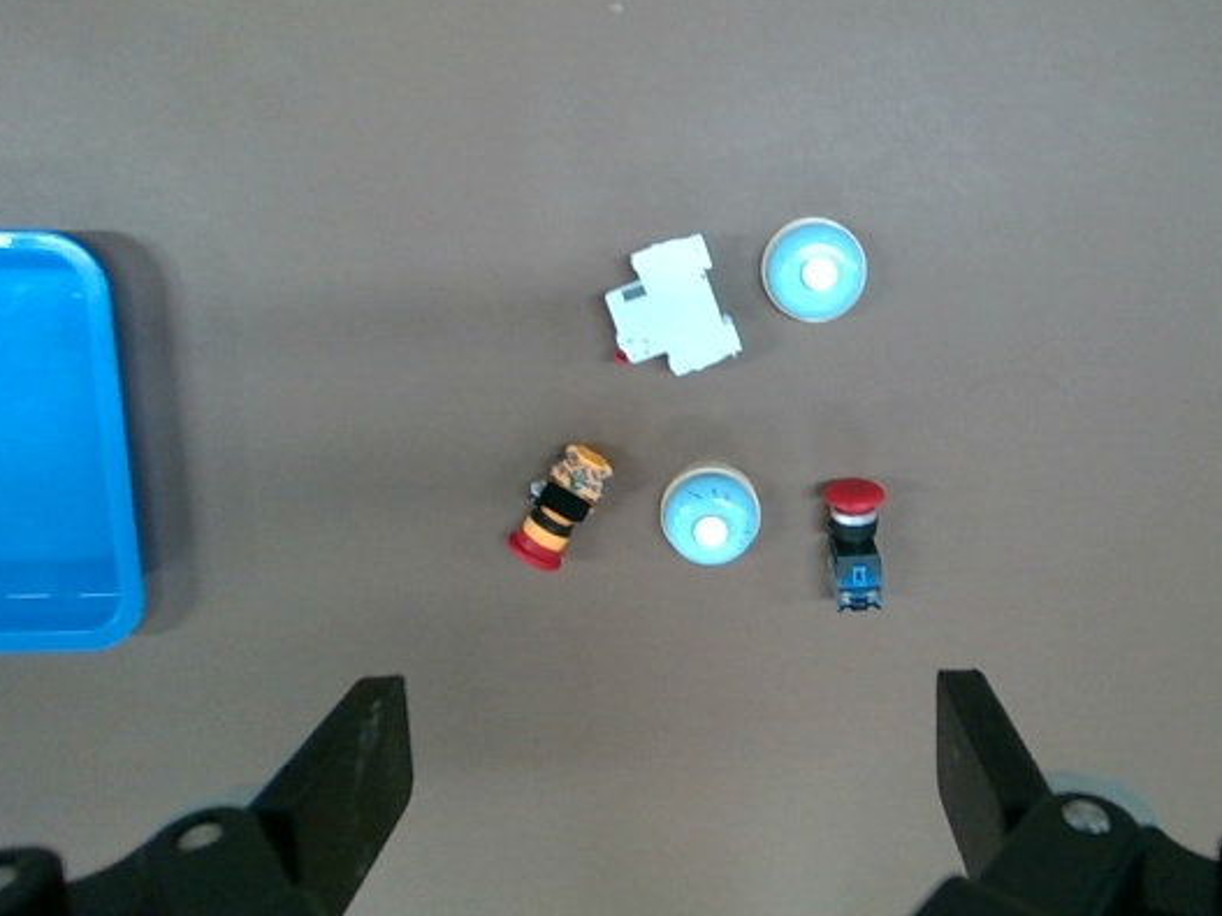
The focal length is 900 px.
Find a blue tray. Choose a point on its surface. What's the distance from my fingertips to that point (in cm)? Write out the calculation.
Where the fingertips would meet: pixel (672, 689), depth ≈ 16.4 cm
Blue tray: pixel (63, 573), depth ≈ 58.4 cm
Forward = object depth − fingertip depth = 58.4 − 16.4 = 42.0 cm
Right of the fingertips ≈ -42.8 cm
Down from the fingertips ≈ 7.9 cm
Straight-line distance = √(forward² + right² + down²) = √(42.0² + (-42.8)² + 7.9²) = 60.5 cm
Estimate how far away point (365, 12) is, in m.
0.53
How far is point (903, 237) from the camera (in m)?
0.56
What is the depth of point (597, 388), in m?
0.57
